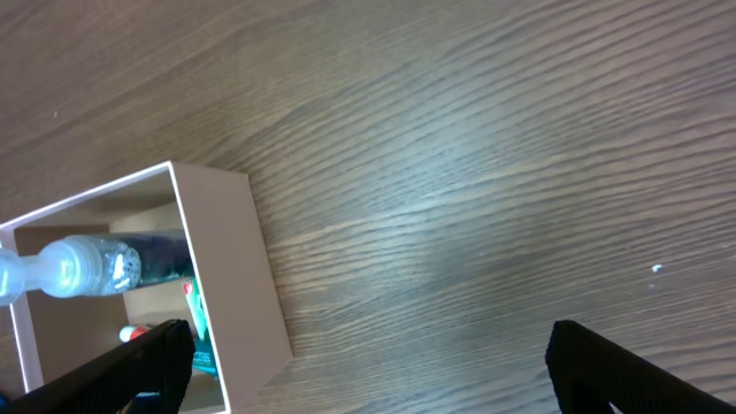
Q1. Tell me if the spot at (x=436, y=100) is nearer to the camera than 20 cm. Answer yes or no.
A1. no

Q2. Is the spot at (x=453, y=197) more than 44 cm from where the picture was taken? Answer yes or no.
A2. no

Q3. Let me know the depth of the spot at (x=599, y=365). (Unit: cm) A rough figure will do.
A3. 7 cm

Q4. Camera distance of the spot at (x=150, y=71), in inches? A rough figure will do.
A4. 16 in

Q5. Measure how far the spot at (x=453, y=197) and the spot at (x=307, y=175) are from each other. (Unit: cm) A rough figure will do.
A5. 14 cm

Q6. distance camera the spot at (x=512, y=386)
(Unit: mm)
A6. 308 mm

